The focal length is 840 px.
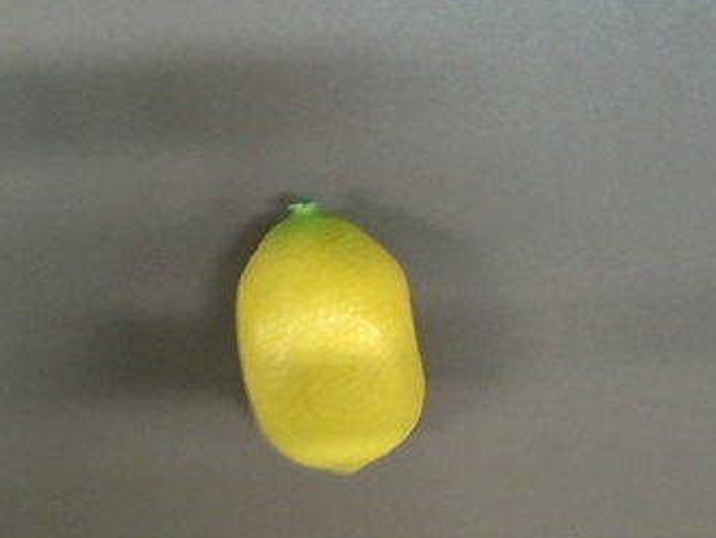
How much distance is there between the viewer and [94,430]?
0.329m

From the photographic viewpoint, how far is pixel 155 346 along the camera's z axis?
0.319m

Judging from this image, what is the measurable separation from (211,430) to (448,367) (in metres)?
0.095

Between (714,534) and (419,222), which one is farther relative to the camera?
(714,534)

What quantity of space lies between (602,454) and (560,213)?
100 mm

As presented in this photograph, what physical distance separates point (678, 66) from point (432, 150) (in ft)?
0.294

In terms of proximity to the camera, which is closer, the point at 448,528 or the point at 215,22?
the point at 215,22

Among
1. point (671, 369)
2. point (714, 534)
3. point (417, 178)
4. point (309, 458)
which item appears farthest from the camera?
point (714, 534)

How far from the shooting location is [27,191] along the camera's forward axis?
0.989ft

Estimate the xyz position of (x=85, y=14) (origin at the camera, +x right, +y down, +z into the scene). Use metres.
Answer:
(-0.093, -0.087, 0.284)

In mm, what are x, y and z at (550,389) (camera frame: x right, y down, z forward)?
(74, 46, 325)

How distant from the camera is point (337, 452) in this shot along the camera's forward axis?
0.270 m

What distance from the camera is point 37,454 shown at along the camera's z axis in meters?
0.332

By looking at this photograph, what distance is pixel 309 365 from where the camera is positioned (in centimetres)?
25.8

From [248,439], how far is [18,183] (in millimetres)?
130

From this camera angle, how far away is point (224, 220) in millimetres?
305

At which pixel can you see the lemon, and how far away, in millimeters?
(330, 343), 256 millimeters

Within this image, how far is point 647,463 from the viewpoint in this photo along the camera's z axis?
1.096ft
